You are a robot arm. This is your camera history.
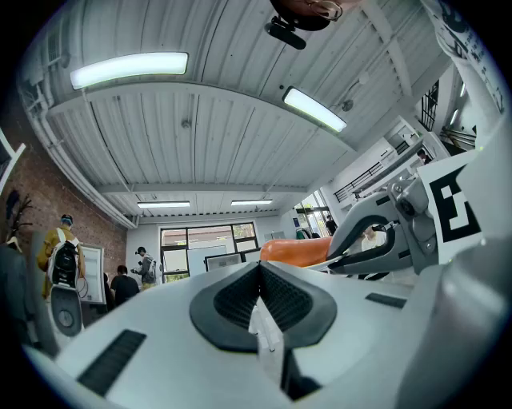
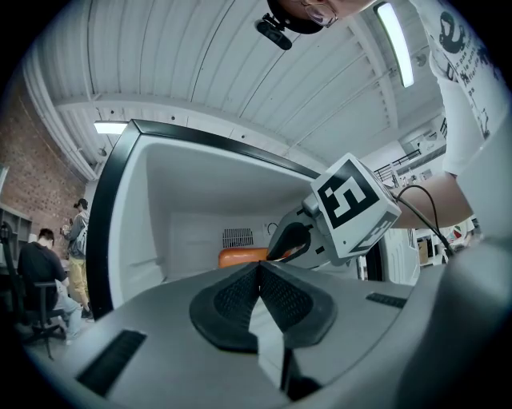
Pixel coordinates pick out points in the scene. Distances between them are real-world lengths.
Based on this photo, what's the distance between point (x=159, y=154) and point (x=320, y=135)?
around 2.72 m
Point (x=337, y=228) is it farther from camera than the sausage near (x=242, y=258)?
no
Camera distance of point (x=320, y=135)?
around 2.05 m
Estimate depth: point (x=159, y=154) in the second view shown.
around 0.09 m
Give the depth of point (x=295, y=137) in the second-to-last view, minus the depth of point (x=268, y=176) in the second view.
1.87 m
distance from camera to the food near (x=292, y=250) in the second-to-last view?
around 0.14 m
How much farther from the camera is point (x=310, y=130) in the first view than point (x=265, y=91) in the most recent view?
0.69 m
